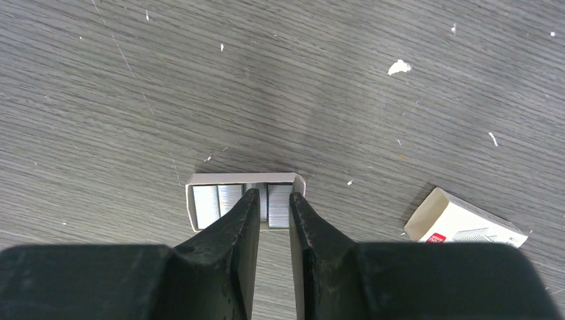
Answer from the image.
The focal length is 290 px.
Say whether the bench at 133,100 is located less than 0.08 metres from the camera that shot this. (yes/no) No.
Say whether the white card box sleeve at 460,223 is located less than 0.28 metres from the camera that shot this. (yes/no) Yes.
Say whether the staples at 206,203 is located less than 0.38 metres from the camera that shot this. (yes/no) Yes.
Say whether the tray at 240,178 is located less than 0.1 metres from the camera that shot this. (yes/no) No.
Say whether pixel 224,71 is located less than 0.3 metres from the camera that shot this. (yes/no) Yes.
Say whether pixel 202,203 is located less than 0.08 metres from the camera that shot this. (yes/no) No.
How far away does pixel 314,107 sit from the point where this was shot in metres? 0.142 metres.
Please compute the straight-line distance between the staples at 206,203 and the tray at 240,178. Report lengths in metres. 0.023 metres.
